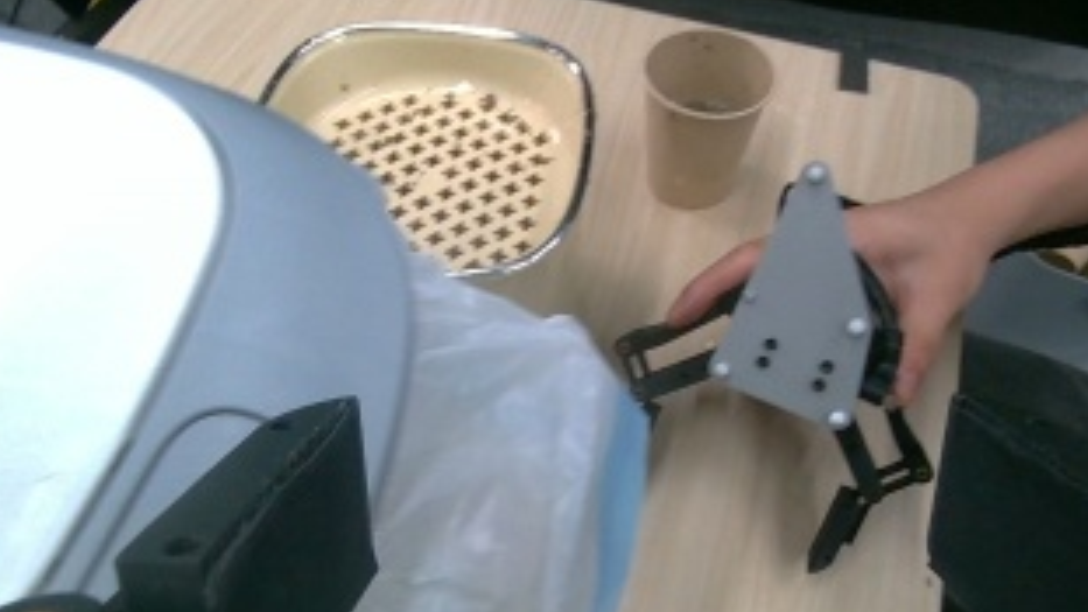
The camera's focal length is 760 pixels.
Suppose a half-photo thumbnail must exclude the cup. Which half, left or right, should it show?
left
Would the cup have to move leftward in the picture to reach its centre?
yes
